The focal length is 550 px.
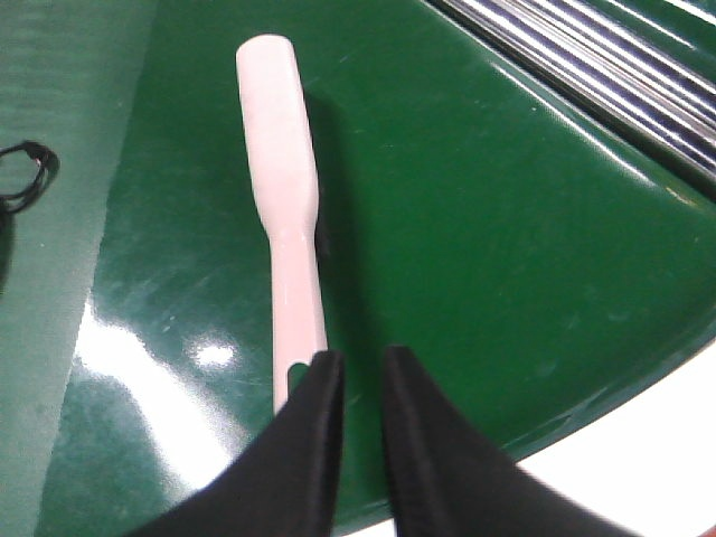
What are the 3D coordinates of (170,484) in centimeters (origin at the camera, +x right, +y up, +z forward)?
(-10.0, -12.4, 29.6)

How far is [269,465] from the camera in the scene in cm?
8.0

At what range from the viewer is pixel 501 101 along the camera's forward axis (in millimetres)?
397

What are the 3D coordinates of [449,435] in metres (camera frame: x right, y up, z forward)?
(0.014, -0.029, 0.086)

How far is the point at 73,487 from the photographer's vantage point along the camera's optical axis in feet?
0.975

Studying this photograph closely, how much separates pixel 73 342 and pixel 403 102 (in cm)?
26.9

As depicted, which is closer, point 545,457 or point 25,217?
point 545,457

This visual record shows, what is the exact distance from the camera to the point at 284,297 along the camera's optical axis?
0.855ft

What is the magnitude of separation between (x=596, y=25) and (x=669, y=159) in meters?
0.130

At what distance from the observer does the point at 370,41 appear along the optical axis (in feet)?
1.413

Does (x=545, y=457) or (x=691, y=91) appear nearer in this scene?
(x=545, y=457)

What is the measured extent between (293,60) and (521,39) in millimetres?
187

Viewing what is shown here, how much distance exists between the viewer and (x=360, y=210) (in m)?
0.364

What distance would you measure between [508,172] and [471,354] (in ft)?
0.417

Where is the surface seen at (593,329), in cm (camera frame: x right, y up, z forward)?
(13.4, -4.5, 31.8)

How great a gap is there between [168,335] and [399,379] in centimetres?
26.1

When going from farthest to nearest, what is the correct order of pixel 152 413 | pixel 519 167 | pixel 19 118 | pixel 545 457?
1. pixel 19 118
2. pixel 519 167
3. pixel 152 413
4. pixel 545 457

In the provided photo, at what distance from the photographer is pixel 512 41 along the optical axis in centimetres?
42.8

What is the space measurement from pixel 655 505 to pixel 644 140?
9.16 inches

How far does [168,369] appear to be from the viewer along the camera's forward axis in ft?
1.061

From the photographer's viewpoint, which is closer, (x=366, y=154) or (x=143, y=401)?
(x=143, y=401)

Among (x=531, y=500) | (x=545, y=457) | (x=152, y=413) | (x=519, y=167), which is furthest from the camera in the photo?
(x=519, y=167)

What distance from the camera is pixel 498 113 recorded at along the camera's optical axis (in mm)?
392
